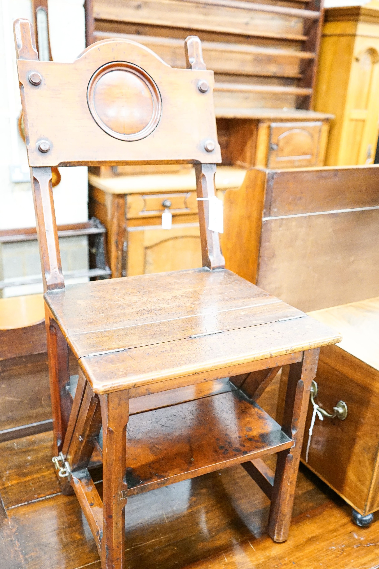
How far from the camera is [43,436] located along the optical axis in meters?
1.46

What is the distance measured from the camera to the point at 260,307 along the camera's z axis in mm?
1098

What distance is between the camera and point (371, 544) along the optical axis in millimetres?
1136

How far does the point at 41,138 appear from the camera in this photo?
3.68 feet

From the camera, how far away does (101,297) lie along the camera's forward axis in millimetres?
1121

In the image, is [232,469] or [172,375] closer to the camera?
[172,375]

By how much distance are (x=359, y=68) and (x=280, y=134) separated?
0.71m

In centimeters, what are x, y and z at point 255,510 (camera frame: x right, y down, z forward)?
(16, 55, 123)

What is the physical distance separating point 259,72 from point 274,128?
459mm

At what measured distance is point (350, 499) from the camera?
1.19 metres

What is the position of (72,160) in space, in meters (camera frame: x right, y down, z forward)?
(-0.26, -0.28, 1.16)

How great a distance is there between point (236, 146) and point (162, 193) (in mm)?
1039

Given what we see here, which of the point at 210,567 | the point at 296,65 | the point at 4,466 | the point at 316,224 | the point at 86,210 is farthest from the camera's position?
the point at 296,65

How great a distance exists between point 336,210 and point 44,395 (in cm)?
108

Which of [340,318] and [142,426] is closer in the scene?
[142,426]

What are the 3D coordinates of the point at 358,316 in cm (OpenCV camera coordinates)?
(45, 9, 137)

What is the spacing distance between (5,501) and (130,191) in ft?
5.69

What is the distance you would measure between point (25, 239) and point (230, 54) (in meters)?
1.84

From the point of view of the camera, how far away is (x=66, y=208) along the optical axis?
281 cm

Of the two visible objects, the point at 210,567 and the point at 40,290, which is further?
the point at 40,290

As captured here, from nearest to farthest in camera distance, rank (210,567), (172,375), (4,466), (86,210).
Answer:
(172,375) < (210,567) < (4,466) < (86,210)

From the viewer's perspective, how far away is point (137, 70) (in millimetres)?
1213

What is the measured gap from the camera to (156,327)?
0.98 meters
